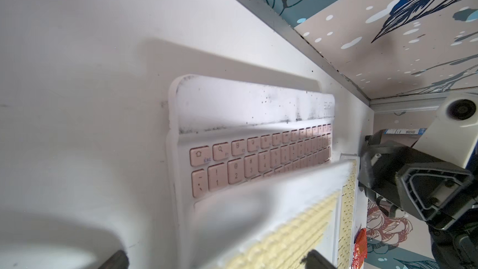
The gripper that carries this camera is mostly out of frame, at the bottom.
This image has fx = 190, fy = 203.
What lateral offset separates the pink keypad at x=217, y=171 from the gripper's fingertips in centimetres? Use a full sentence.
Answer: The sideways correction needed to align the end effector with the pink keypad at x=217, y=171 is 0.1 centimeters right.
From the gripper's perspective, how far above or below its aim is the pink keypad at x=217, y=171 in centimetres? Use a full sentence.
Answer: On the wrist cam picture, the pink keypad at x=217, y=171 is away from where the fingers aim, vertically, by 2.7 centimeters up.
The pink keypad at x=217, y=171 — how far ahead of the fingertips along the approach axis in centimetres? Use a full sentence.
Answer: The axial distance from the jaws to the pink keypad at x=217, y=171 is 3.6 centimeters.
